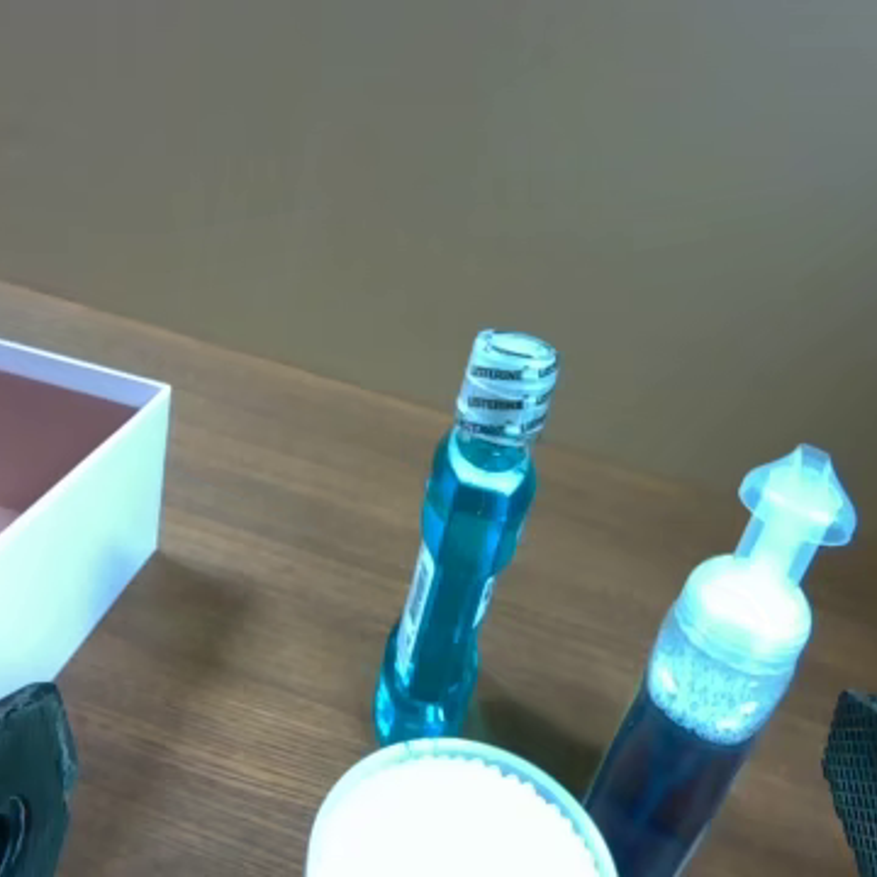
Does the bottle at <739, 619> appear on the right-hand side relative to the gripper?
Yep.
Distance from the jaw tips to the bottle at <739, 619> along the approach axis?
Approximately 12.8 centimeters.
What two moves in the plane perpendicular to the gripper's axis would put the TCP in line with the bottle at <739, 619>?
Right 8.3 centimeters, then down 8.3 centimeters.
